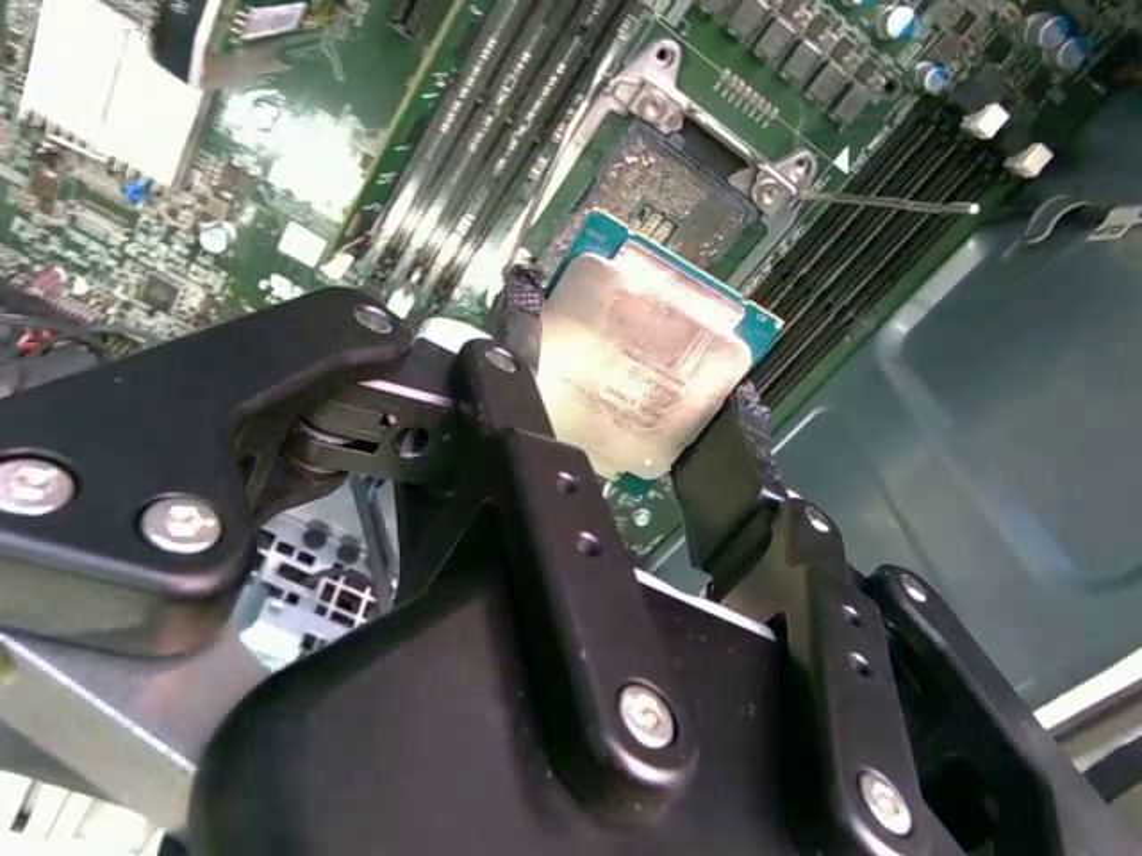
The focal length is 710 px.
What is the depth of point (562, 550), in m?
0.075
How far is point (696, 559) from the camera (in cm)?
13.6
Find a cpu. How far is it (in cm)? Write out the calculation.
Pixel: (646, 352)
Edges: (543, 304), (715, 412)
Apparent size = sqrt((715 - 543)**2 + (412 - 304)**2) = 203 px
Real size ~ 4.3 cm
Distance from the camera = focal length * real size / apparent size = 710 * 4.3 / 203 = 15.0 cm
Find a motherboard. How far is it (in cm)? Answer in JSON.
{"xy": [331, 170], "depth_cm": 22.8}
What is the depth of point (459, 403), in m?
0.105
